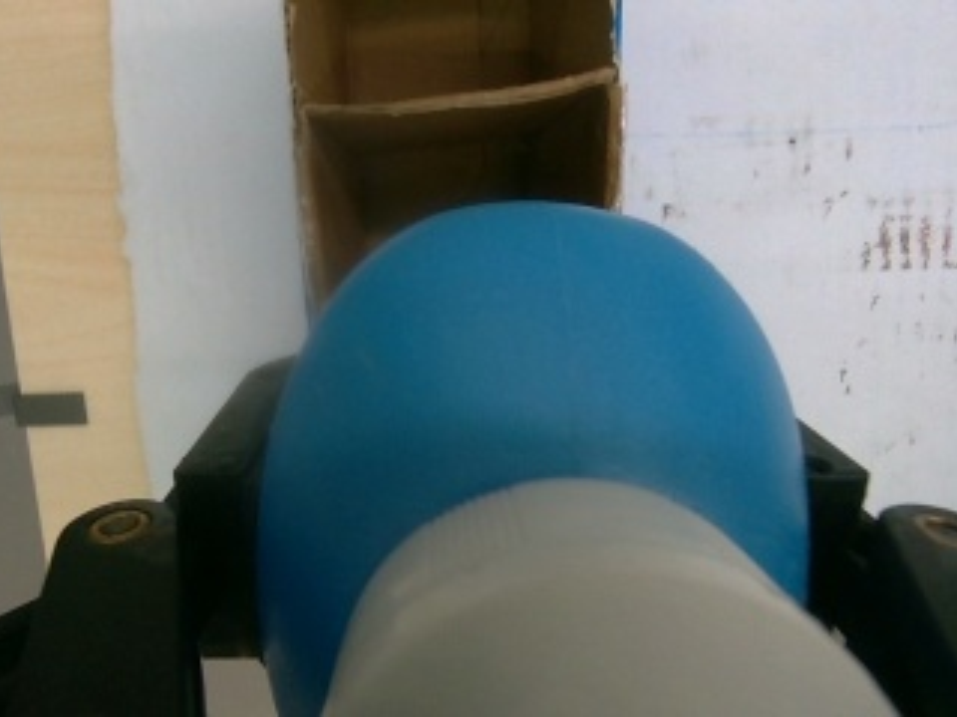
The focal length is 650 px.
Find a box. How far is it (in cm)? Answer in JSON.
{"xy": [432, 82], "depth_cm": 34.6}
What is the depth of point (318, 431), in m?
0.07
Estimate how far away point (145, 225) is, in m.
0.37
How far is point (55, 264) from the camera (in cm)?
38.9
